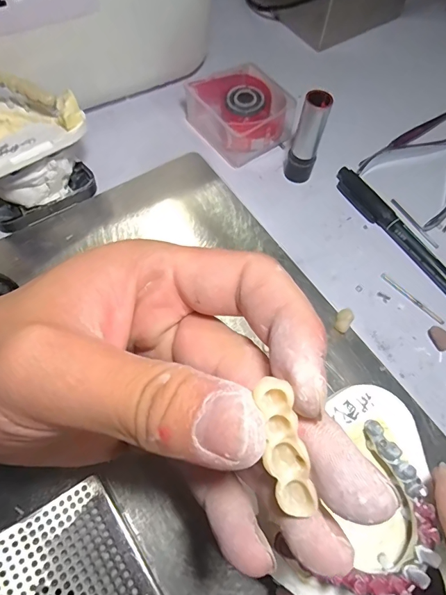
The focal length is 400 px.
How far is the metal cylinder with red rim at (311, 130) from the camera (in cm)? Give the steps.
Edges: (322, 90), (293, 182)
Physical size ≈ 6.1 cm
Size in the image = √((322 - 293)² + (182 - 90)²) = 96 px
Distance = focal length × physical size / size in the image = 400 × 6.1 / 96 = 25.4 cm
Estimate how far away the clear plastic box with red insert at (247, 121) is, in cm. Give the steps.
Edges: (208, 76), (276, 146)
Physical size ≈ 6.9 cm
Size in the image = √((276 - 208)² + (146 - 76)²) = 98 px
Distance = focal length × physical size / size in the image = 400 × 6.9 / 98 = 28.2 cm
